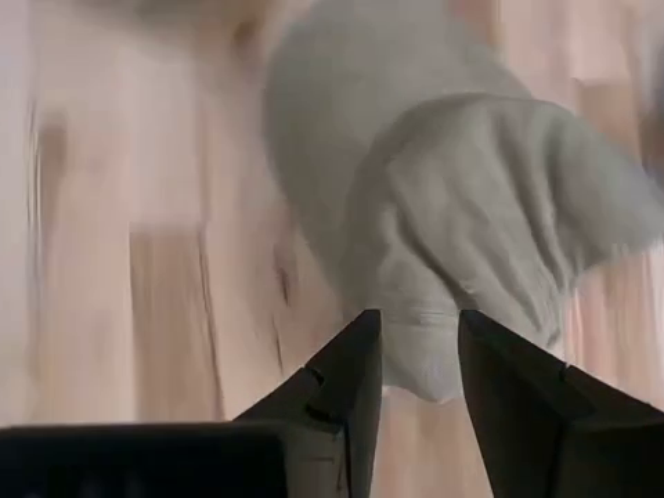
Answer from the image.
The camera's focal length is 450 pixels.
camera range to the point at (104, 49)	10 inches
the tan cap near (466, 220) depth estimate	8 inches
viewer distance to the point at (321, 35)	10 inches
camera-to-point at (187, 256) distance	10 inches
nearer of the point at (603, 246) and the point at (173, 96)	the point at (603, 246)
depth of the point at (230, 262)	10 inches
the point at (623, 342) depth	10 inches
